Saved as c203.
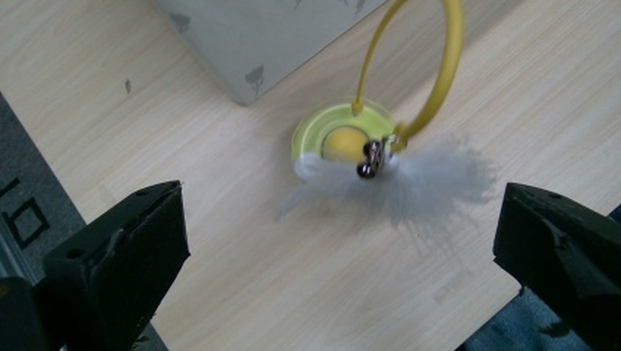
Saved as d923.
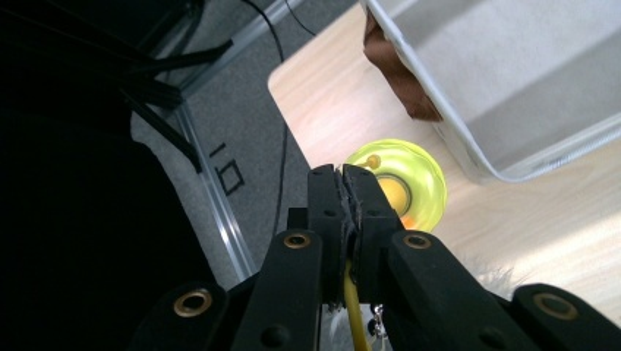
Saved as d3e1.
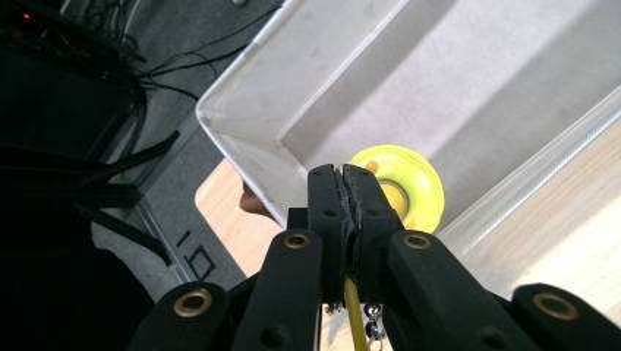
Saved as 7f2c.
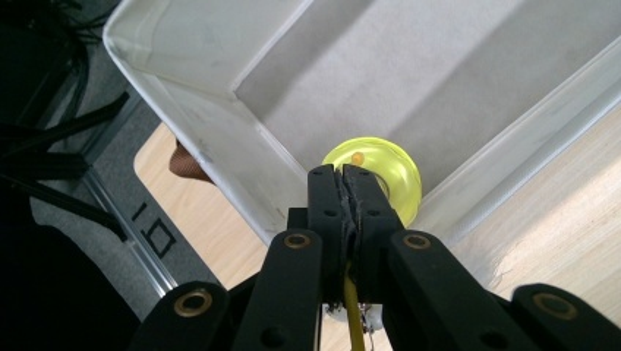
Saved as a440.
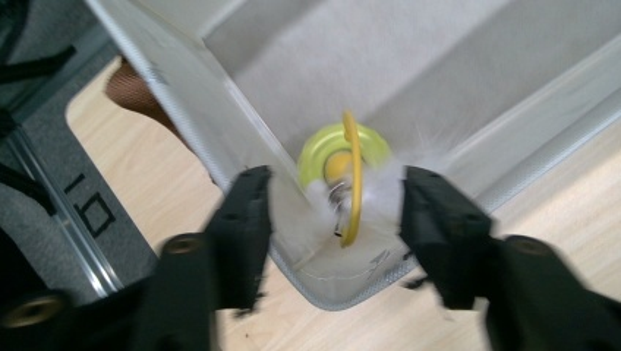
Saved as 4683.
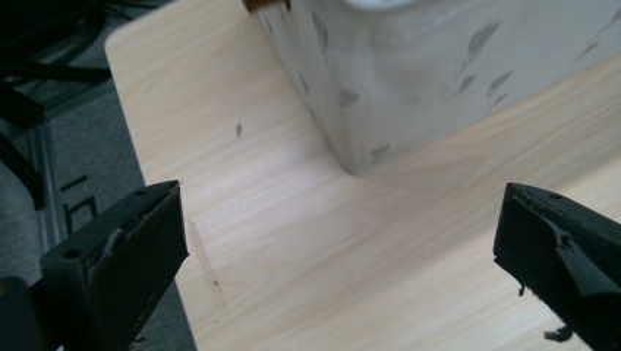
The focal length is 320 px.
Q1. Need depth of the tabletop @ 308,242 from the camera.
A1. 28.5 cm.

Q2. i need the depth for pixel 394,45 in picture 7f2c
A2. 35.5 cm.

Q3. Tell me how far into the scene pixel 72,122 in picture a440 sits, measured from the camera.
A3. 39.2 cm.

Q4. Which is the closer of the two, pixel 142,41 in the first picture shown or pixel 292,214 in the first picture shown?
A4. Pixel 292,214 in the first picture shown.

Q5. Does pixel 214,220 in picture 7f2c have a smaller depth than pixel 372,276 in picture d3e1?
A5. No.

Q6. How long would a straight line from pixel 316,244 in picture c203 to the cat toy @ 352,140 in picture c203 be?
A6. 9.8 cm.

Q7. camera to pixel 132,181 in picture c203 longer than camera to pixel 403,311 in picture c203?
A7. Yes.

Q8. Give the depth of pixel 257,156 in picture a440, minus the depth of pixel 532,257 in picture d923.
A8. -12.3 cm.

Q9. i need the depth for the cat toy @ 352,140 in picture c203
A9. 25.3 cm.

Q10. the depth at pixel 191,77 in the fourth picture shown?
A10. 32.9 cm.

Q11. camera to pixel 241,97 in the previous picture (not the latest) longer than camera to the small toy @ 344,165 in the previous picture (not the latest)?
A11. Yes.

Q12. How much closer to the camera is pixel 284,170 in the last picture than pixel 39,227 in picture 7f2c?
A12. 91.0 cm.

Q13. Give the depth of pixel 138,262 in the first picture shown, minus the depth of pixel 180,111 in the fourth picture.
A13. -18.1 cm.

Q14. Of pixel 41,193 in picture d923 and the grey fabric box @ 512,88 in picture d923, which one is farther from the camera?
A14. Pixel 41,193 in picture d923.

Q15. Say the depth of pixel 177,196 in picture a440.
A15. 36.6 cm.

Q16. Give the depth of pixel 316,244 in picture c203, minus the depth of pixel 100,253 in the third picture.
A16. -107.7 cm.

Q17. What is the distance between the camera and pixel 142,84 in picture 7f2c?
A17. 23.4 cm.

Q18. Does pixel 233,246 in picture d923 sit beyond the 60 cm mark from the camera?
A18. Yes.

